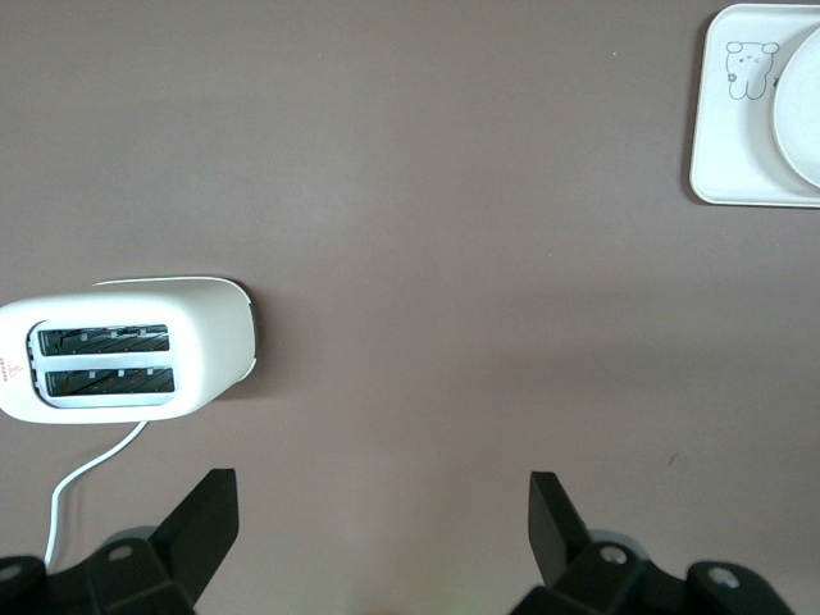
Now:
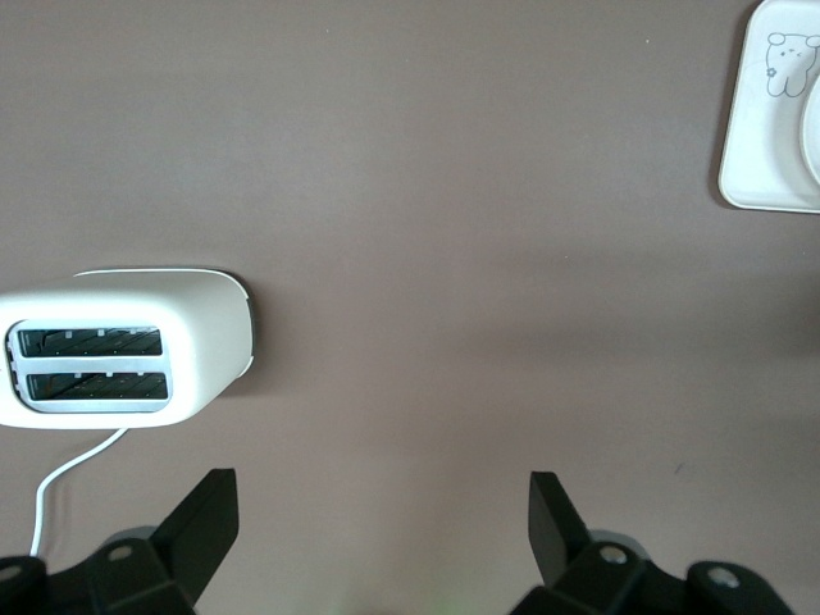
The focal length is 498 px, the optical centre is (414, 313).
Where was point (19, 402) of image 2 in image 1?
[38, 399]
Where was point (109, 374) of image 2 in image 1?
[121, 373]
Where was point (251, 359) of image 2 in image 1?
[254, 361]
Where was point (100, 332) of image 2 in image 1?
[113, 334]
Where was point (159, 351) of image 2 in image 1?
[167, 347]
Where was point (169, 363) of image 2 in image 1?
[176, 358]
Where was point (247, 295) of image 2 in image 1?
[250, 300]
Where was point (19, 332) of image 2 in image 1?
[39, 332]
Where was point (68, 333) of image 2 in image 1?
[83, 336]
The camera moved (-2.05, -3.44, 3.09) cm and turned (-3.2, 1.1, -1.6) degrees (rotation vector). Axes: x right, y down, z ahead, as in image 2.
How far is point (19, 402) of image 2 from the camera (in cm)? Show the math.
Same point in image 1: (38, 399)
Lens distortion: small
With the camera's turn undone = (38, 399) rotated by (3.2, -1.1, 1.6) degrees = (24, 361)
Shift in y = 361 - 402 = -41 px
Pixels from centre = 361 - 313 = 48 px
Depth = (focal length × move down - pixels from centre × move ahead) / shift = (498 × (-3.44) - 48 × 3.09) / (-41) = (-1713.12 - 148.32) / (-41) = -1861.44 / (-41) = 45.4 cm
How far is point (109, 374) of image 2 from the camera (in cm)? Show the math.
Same point in image 1: (121, 373)
Lens distortion: small
With the camera's turn undone = (121, 373) rotated by (3.2, -1.1, 1.6) degrees = (108, 337)
Shift in y = 337 - 374 = -37 px
Pixels from centre = 337 - 313 = 24 px
Depth = (focal length × move down - pixels from centre × move ahead) / shift = (498 × (-3.44) - 24 × 3.09) / (-37) = (-1713.12 - 74.16) / (-37) = -1787.28 / (-37) = 48.3 cm
